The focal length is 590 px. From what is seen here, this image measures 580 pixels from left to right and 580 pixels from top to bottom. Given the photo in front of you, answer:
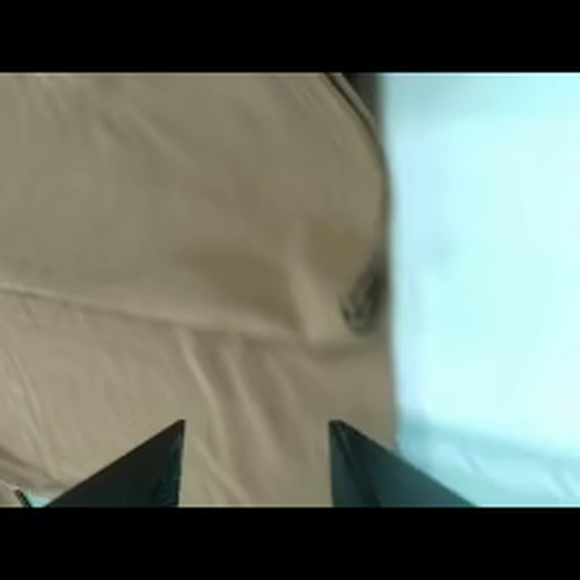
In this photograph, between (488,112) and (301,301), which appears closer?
(488,112)

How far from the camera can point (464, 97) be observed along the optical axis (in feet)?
0.601

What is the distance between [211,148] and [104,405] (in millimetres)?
228

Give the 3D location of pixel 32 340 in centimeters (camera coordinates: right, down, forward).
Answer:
(-15.8, 1.3, 42.7)

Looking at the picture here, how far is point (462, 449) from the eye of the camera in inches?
10.06

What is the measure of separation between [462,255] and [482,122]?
4.7cm

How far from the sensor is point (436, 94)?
0.615 ft

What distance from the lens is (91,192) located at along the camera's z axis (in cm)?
31.1

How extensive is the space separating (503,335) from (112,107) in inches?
7.65

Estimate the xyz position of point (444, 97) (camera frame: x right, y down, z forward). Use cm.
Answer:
(6.0, -7.1, 18.7)

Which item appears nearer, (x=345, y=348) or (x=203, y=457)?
(x=345, y=348)

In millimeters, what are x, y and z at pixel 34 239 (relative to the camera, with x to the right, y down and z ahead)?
(-133, -51, 365)

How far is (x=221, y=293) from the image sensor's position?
0.963 ft

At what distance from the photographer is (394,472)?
5.91 inches

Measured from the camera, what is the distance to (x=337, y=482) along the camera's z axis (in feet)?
0.596

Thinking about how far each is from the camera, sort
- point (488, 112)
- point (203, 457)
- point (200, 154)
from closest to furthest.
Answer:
1. point (488, 112)
2. point (200, 154)
3. point (203, 457)

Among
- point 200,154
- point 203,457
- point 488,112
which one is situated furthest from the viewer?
point 203,457

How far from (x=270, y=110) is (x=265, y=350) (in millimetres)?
119

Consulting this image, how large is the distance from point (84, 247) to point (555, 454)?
25.8 cm

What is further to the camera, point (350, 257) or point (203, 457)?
point (203, 457)

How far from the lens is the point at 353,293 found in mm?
248

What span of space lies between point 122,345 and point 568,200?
0.851 feet

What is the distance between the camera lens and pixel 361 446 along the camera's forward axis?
0.555 ft
